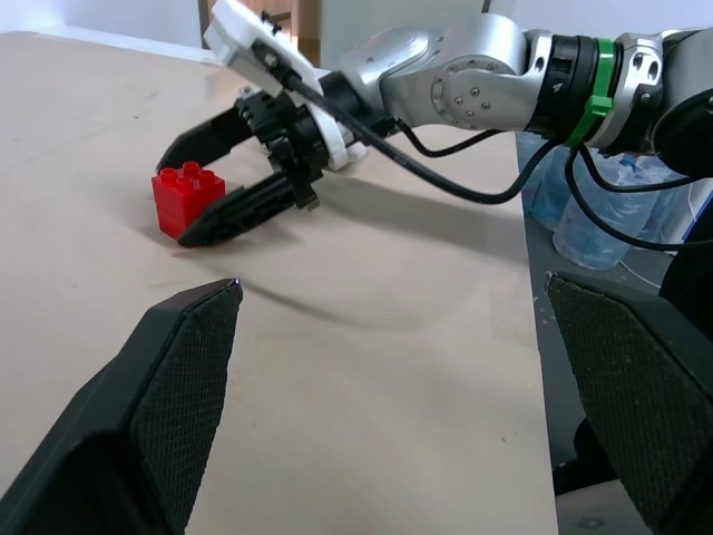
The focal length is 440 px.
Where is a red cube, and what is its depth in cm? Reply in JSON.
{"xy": [187, 201], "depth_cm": 24.3}
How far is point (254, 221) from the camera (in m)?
0.262
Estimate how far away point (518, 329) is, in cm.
24.4
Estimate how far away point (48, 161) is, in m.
0.345
